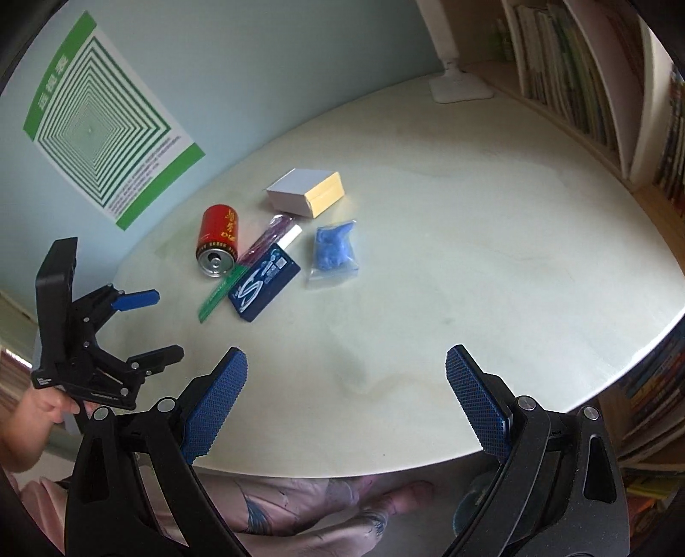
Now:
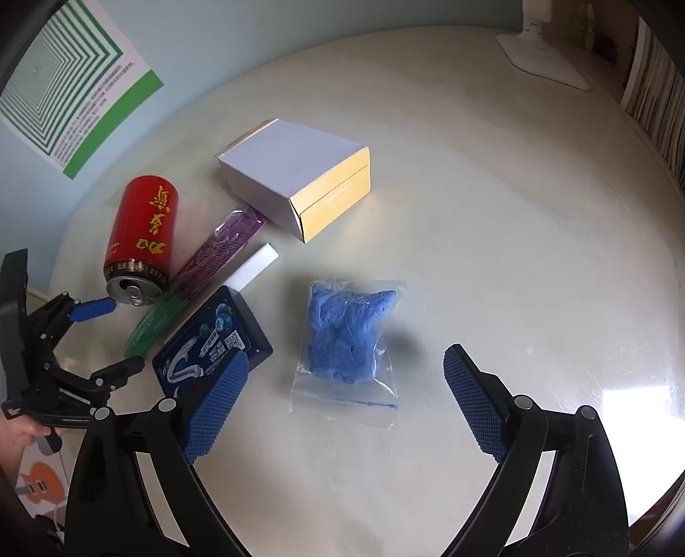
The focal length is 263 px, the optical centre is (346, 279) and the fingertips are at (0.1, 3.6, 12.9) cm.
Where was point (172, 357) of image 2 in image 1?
[243, 284]
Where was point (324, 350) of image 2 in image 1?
[323, 249]
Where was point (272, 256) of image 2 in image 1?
[299, 231]
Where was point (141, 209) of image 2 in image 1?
[220, 219]
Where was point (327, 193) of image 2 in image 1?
[321, 193]
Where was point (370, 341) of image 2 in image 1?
[341, 238]
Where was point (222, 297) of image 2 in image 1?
[274, 247]
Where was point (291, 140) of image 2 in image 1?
[303, 175]
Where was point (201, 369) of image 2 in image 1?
[261, 282]
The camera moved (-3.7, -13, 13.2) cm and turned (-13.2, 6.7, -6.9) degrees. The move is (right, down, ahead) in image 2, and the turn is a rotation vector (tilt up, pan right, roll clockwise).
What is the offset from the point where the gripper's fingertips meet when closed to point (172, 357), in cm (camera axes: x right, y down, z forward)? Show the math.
Same point in image 1: (243, 284)
Lens distortion: too large to triangulate
Estimated depth ~ 14.2 cm
Right of the camera ~ -11.6 cm
Down from the camera ~ 5.2 cm
Offset = (right, down, depth) - fingertips = (-11.6, 5.2, 14.2) - (0.1, 3.6, 12.9) = (-11.7, 1.6, 1.3) cm
Would the fingertips close on that exact spot? no
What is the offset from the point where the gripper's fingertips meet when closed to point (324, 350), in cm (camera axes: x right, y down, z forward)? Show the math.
Same point in image 1: (323, 249)
Lens distortion: small
Corrected for the turn = (323, 249) rotated by (13.2, -6.7, 6.9) degrees = (297, 179)
Disparity in y = 179 - 350 = -171 px
Pixels from centre = 179 - 279 = -100 px
Depth = (focal length * move down - pixels from centre * move ahead) / disparity = (263 * (-13) - (-100) * 13.2) / (-171) = (-3419 - (-1320)) / (-171) = -2099 / (-171) = 12.3 cm
Right of the camera = (x - centre x) * depth / focal length = (324 - 346) * 12.3 / 263 = -1.0 cm
Down from the camera = (y - centre y) * depth / focal length = (350 - 279) * 12.3 / 263 = 3.3 cm
Offset = (right, down, depth) - fingertips = (-1.0, 3.3, 12.3) - (0.1, 3.6, 12.9) = (-1.1, -0.3, -0.6) cm
Would the fingertips close on that exact spot? yes
